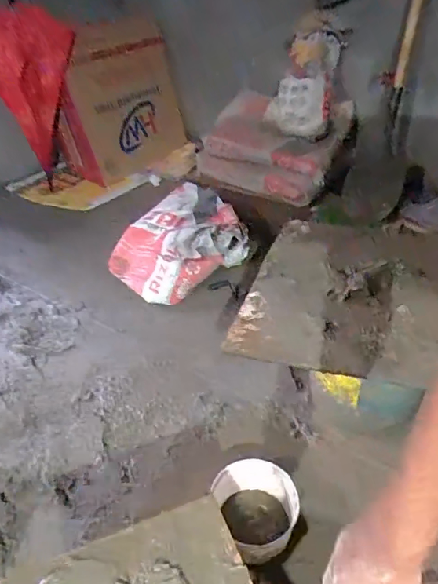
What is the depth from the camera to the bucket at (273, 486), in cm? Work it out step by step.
Edges: (236, 460), (279, 554)
True span across the line of sight ≈ 19.6 cm
Apparent span = √((279 − 236)² + (554 − 460)²) = 103 px
Focal length ≈ 460 px
Distance = focal length × true span / apparent span = 460 × 19.6 / 103 = 87.5 cm
